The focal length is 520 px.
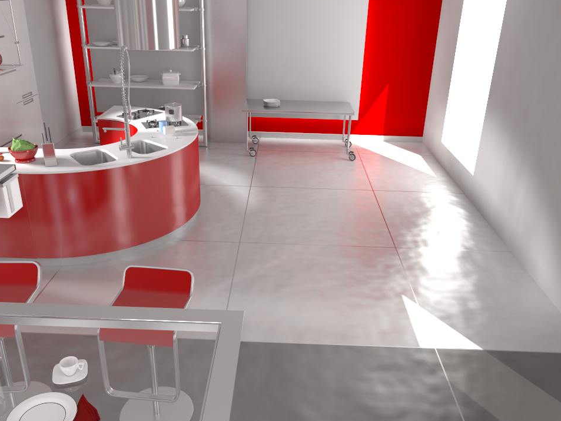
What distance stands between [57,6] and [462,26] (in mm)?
5575

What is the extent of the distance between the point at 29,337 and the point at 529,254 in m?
4.12

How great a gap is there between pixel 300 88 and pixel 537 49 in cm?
375

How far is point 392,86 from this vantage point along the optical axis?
8.07 meters

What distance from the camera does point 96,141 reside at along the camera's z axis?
7830 mm

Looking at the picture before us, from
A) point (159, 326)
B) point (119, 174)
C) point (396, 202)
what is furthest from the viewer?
point (396, 202)

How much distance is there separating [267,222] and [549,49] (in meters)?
3.01

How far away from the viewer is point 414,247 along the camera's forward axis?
5041mm

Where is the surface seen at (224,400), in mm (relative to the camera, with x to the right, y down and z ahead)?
(-191, 651, 1782)

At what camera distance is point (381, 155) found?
769cm

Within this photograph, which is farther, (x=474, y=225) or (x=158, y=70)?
(x=158, y=70)

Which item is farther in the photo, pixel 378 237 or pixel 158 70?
pixel 158 70

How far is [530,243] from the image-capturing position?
4636mm

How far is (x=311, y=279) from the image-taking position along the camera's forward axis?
4446mm

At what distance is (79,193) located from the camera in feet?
14.0

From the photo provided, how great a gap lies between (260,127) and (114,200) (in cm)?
426

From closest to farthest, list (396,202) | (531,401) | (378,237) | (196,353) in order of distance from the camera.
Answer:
(196,353) < (531,401) < (378,237) < (396,202)

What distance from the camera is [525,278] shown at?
180 inches

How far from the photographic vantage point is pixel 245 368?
340 cm

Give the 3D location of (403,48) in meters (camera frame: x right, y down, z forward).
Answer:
(1.84, -2.42, 7.84)

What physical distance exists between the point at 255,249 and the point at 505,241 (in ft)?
8.07

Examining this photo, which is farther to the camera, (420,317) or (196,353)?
(420,317)

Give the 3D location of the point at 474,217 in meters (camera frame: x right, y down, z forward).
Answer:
(2.12, 0.08, 5.73)
